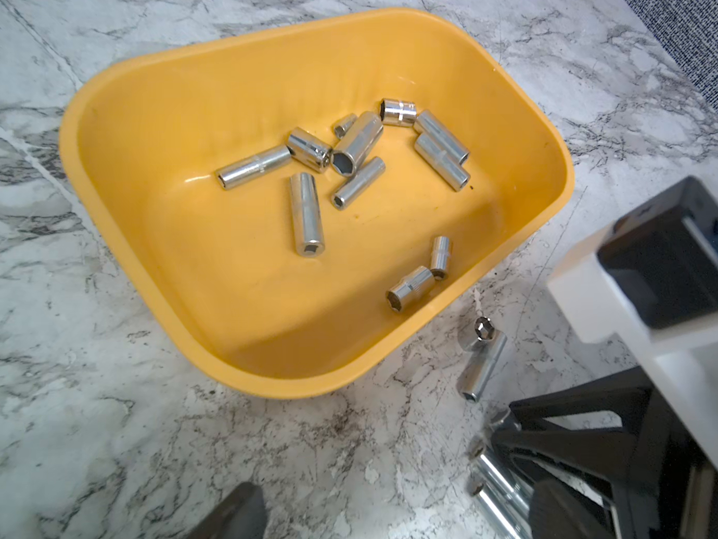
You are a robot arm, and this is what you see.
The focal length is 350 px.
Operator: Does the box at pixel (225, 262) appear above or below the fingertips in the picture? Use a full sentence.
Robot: The box at pixel (225, 262) appears above the fingertips in the picture.
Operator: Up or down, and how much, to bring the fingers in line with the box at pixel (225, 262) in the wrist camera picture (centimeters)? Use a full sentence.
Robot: In the wrist camera image, the vertical offset of the box at pixel (225, 262) from the gripper's pointing line is 1.9 cm up.
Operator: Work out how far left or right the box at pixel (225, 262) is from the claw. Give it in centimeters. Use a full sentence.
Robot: The left-right offset of the box at pixel (225, 262) with respect to the end effector is 8.9 cm left.
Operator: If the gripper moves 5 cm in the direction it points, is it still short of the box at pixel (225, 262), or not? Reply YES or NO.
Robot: YES.
